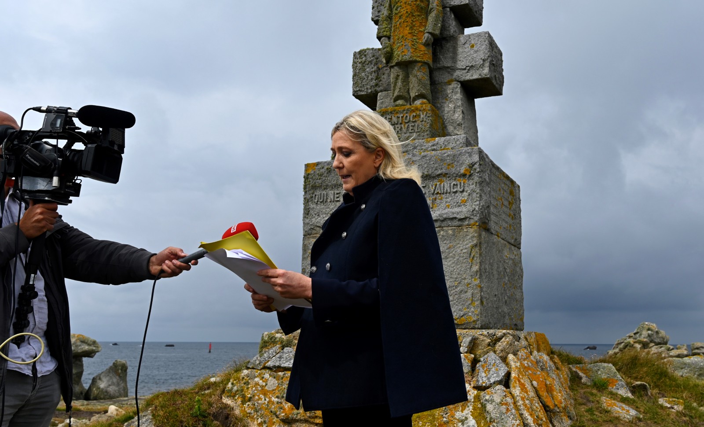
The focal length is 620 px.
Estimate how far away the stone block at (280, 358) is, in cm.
501.6
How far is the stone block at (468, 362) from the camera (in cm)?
459.4
